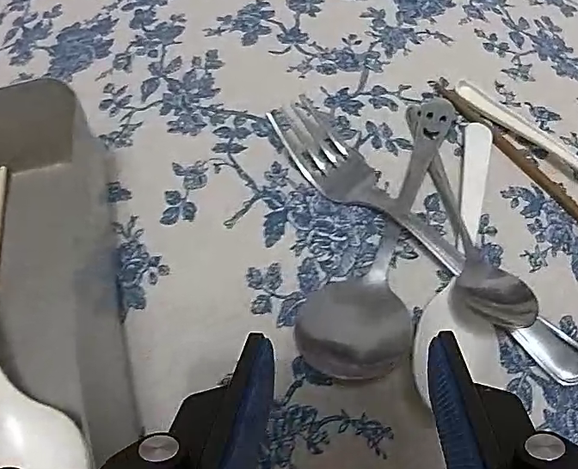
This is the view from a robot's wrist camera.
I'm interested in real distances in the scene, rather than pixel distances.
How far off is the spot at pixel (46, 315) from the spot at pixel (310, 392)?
4.5 inches.
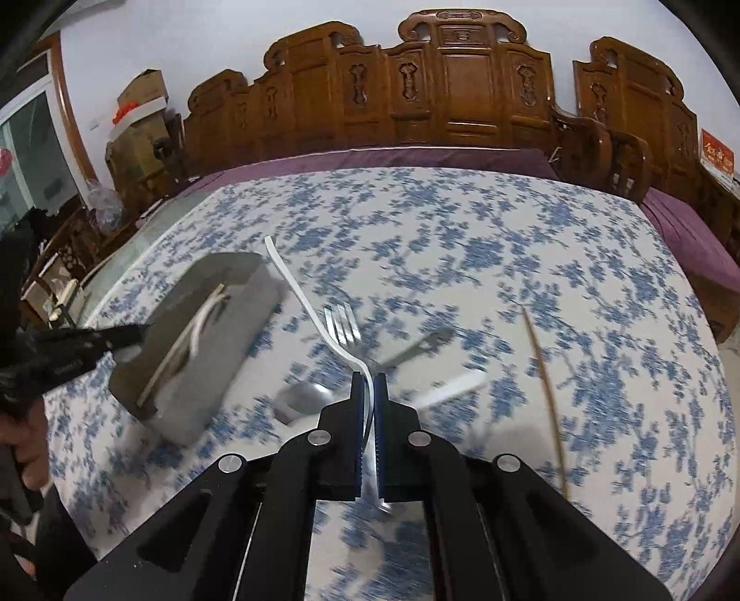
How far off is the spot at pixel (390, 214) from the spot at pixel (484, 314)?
8.8 inches.
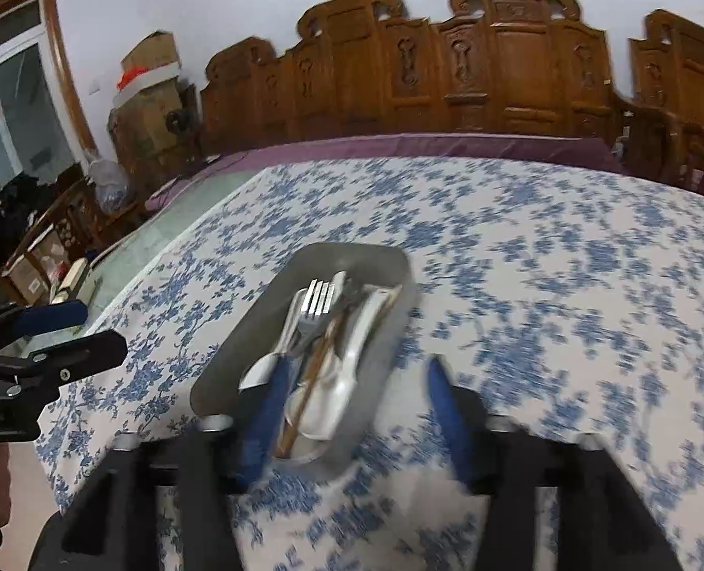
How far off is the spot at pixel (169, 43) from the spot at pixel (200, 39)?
11.1 inches.
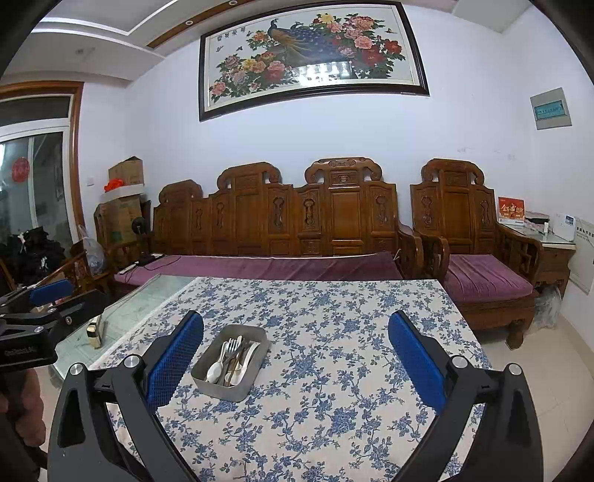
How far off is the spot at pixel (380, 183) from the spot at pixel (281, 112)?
34.3 inches.
